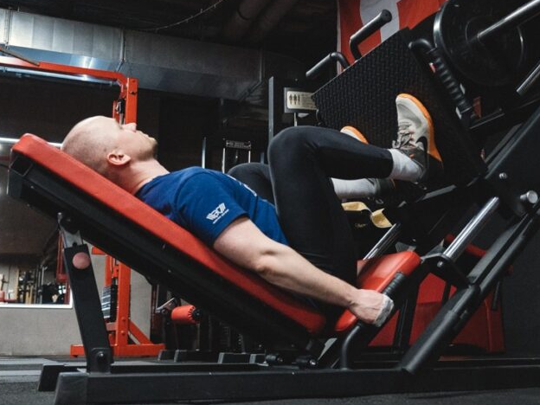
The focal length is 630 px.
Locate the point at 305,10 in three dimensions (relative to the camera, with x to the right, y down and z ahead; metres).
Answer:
(0.33, -1.82, 5.91)

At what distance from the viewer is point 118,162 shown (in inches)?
65.8

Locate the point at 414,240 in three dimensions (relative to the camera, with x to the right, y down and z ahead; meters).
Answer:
(0.49, 0.13, 2.12)

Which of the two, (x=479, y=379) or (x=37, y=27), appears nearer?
(x=479, y=379)

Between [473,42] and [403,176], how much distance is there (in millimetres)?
542

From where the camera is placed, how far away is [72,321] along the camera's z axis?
236 inches

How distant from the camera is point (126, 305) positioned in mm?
5168

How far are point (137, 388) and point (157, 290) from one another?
4535 mm

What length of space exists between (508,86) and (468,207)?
461 mm

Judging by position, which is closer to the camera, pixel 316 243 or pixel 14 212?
pixel 316 243

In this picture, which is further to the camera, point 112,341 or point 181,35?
point 181,35

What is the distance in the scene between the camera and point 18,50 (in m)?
5.50

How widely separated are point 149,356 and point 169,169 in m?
2.87

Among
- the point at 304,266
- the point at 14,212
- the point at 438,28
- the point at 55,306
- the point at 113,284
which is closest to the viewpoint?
the point at 304,266

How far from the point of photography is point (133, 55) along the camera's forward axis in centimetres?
576

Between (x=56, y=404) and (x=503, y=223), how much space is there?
3.77 meters

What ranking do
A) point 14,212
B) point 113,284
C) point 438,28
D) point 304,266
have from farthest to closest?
point 14,212 > point 113,284 > point 438,28 > point 304,266

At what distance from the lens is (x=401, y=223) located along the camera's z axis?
81.6 inches

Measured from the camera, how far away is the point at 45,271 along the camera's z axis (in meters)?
8.40

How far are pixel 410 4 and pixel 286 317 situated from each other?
2960mm

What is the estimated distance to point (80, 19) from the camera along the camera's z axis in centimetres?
623

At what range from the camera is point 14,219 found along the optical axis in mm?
8831

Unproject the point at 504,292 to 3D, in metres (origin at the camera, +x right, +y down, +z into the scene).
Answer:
(1.67, 0.64, 4.40)
